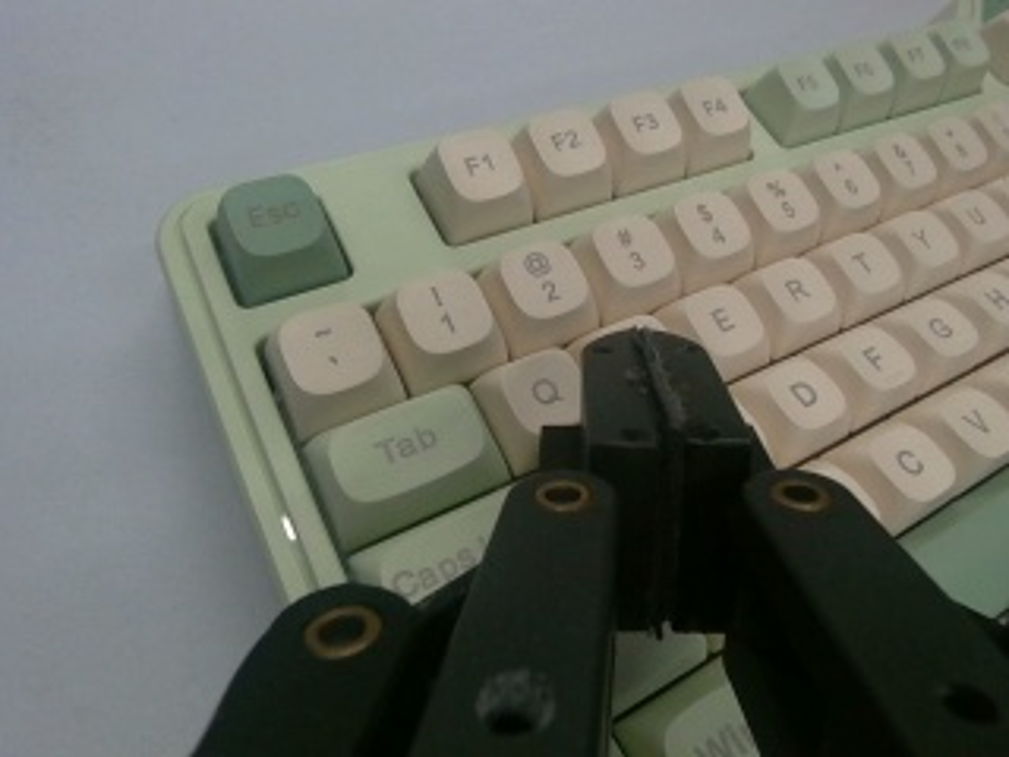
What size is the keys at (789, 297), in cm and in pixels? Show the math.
Actual size ~ 1.6 cm
Edge pixels: (774, 266), (812, 342)
Apparent size = sqrt((812 - 774)**2 + (342 - 266)**2) = 85 px
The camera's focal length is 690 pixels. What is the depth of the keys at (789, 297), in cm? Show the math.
Depth = focal length * actual size / apparent size = 690 * 1.6 / 85 = 13.0 cm
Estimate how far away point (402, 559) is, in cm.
9.3
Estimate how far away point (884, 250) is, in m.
0.141
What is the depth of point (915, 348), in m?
0.130
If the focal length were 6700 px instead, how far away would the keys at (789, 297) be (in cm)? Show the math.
Depth = focal length * actual size / apparent size = 6700 * 1.6 / 85 = 126.1 cm
